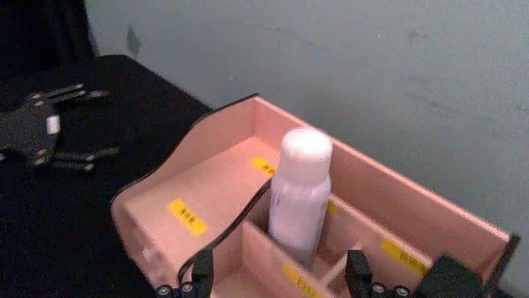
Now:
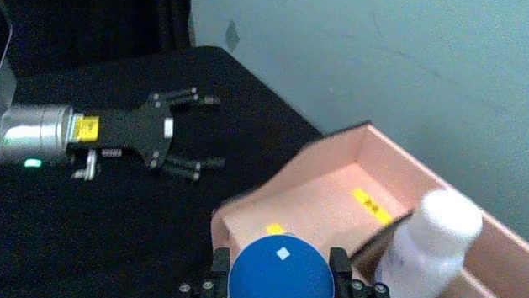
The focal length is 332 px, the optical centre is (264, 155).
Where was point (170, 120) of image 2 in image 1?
[54, 117]
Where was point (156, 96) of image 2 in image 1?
[36, 96]
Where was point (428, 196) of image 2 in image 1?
[287, 134]
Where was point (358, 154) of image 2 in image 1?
[254, 127]
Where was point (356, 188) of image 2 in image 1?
[254, 157]
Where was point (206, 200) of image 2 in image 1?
hidden
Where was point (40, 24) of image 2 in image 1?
out of view
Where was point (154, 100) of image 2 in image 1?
[34, 100]
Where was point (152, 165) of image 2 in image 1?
[38, 163]
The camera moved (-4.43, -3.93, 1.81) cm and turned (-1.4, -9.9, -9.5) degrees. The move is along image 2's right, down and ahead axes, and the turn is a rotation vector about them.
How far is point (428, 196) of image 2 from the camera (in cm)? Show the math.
Same point in image 1: (287, 134)
Lens distortion: small
With the camera's turn undone = (287, 134) rotated by (1.4, 9.9, 9.5) degrees = (350, 134)
Disparity in x = 350 - 428 = -78 px
Pixels from centre = 350 - 264 = 86 px
Depth = (focal length * move right - pixels from centre * move ahead) / disparity = (332 * (-4.43) - 86 * 1.81) / (-78) = (-1470.76 - 155.66) / (-78) = -1626.42 / (-78) = 20.9 cm
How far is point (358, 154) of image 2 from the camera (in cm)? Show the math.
Same point in image 1: (254, 127)
Lens distortion: small
With the camera's turn undone = (254, 127) rotated by (1.4, 9.9, 9.5) degrees = (317, 122)
Disparity in x = 317 - 358 = -41 px
Pixels from centre = 317 - 264 = 53 px
Depth = (focal length * move right - pixels from centre * move ahead) / disparity = (332 * (-4.43) - 53 * 1.81) / (-41) = (-1470.76 - 95.93) / (-41) = -1566.69 / (-41) = 38.2 cm
